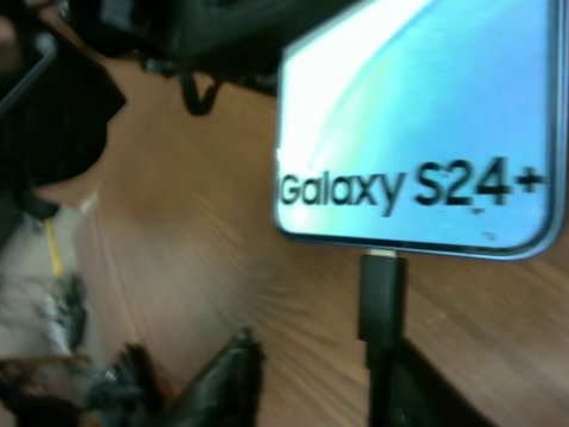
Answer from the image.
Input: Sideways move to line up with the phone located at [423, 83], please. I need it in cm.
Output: right 2.0 centimeters
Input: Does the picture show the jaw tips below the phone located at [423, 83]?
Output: yes
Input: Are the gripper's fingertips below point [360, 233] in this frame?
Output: yes
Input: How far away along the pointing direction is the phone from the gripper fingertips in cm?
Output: 1.3 centimeters
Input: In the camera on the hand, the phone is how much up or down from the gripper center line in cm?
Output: up 6.2 centimeters
